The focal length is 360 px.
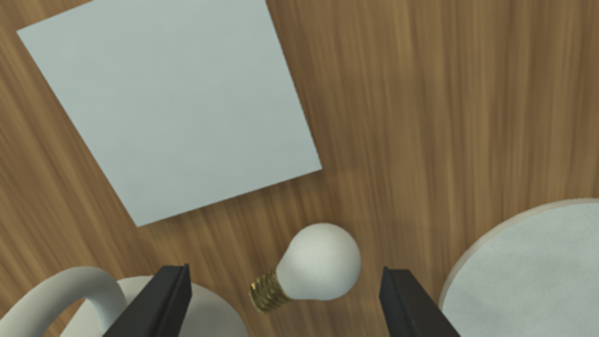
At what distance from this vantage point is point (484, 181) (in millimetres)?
140

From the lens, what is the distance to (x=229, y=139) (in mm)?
124

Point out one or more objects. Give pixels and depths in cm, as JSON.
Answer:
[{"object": "tile", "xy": [177, 98], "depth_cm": 11.8}, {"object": "bulb", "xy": [310, 269], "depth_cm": 12.3}, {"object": "coaster", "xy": [530, 276], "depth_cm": 15.4}]

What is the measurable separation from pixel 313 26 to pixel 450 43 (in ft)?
0.149

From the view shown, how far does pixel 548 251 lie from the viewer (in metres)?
0.149

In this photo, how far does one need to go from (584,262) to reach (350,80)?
0.126 metres

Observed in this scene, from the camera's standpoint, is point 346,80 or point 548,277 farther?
point 548,277

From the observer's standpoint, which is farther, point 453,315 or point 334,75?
point 453,315

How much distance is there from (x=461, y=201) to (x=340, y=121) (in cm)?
6.0

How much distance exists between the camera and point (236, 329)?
0.515 feet

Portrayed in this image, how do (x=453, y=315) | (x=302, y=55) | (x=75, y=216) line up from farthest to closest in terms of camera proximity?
(x=453, y=315)
(x=75, y=216)
(x=302, y=55)

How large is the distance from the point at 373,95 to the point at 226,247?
3.29 inches

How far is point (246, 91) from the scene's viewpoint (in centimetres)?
11.8

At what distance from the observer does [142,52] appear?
0.112 meters

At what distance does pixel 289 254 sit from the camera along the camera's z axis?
131 millimetres

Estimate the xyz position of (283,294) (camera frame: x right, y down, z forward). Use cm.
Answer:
(-0.6, 4.7, 13.5)

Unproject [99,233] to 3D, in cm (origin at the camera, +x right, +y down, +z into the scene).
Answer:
(-8.0, 2.6, 14.5)

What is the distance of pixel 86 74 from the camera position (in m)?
0.114
